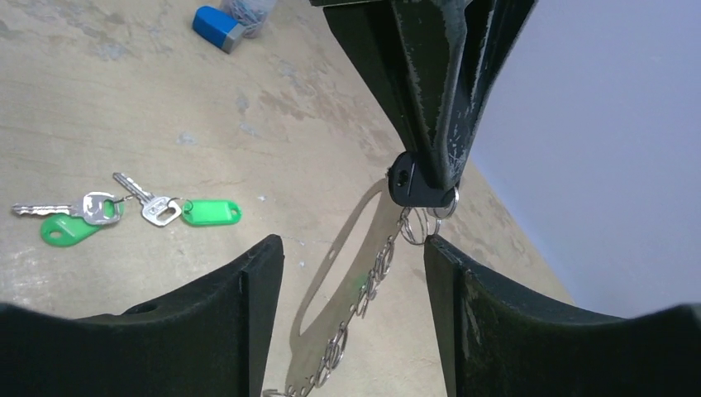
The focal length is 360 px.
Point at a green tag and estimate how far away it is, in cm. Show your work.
Position in the image: (205, 212)
Endpoints: (182, 213), (240, 213)
Span in pixels = 240 − 182 = 58 px
Actual span ≈ 4.6 cm
Depth = focal length × actual span ÷ span in pixels = 360 × 4.6 ÷ 58 = 28.6 cm
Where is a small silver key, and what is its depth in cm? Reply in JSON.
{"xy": [88, 208], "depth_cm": 23.3}
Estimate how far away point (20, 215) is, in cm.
21.3
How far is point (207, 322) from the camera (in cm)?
7.4
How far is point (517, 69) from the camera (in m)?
0.645
